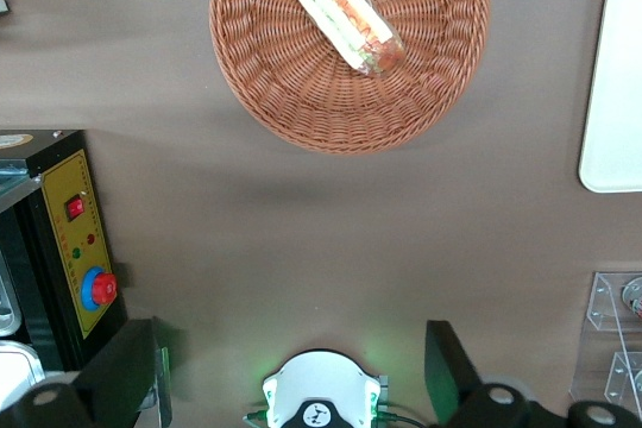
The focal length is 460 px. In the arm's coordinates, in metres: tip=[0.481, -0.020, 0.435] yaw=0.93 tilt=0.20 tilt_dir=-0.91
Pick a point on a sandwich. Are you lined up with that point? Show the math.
Sandwich: pixel (346, 11)
Where the gripper would land: (334, 98)
Offset right in the picture ≈ 0.015 m
Offset up in the picture ≈ 0.101 m
Picture right, in the arm's axes = (cos(yaw), sin(yaw)) = (cos(0.93), sin(0.93)) = (0.598, 0.802)
Picture up, in the arm's axes = (-sin(yaw), cos(yaw)) = (-0.802, 0.598)
Move = offset right · picture right + offset up · picture up = 0.015 · (0.598, 0.802) + 0.101 · (-0.802, 0.598) = (-0.072, 0.072) m
Goal = tip + move = (0.481, -0.020) + (-0.072, 0.072) = (0.409, 0.052) m
Length of the move = √((-0.072)² + 0.072²) = 0.102 m
Lined up (within 0.02 m)? 0.102 ≥ 0.02, so no
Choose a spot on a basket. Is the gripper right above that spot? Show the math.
Basket: pixel (264, 80)
Where the gripper would land: (334, 98)
Offset right in the picture ≈ -0.081 m
Offset up in the picture ≈ 0.025 m
Picture right, in the arm's axes = (cos(yaw), sin(yaw)) = (cos(0.93), sin(0.93)) = (0.598, 0.802)
Picture up, in the arm's axes = (-sin(yaw), cos(yaw)) = (-0.802, 0.598)
Move = offset right · picture right + offset up · picture up = -0.081 · (0.598, 0.802) + 0.025 · (-0.802, 0.598) = (-0.068, -0.050) m
Goal = tip + move = (0.481, -0.020) + (-0.068, -0.050) = (0.413, -0.070) m
Length of the move = √((-0.068)² + (-0.050)²) = 0.084 m
Lined up (within 0.02 m)? 0.084 ≥ 0.02, so no
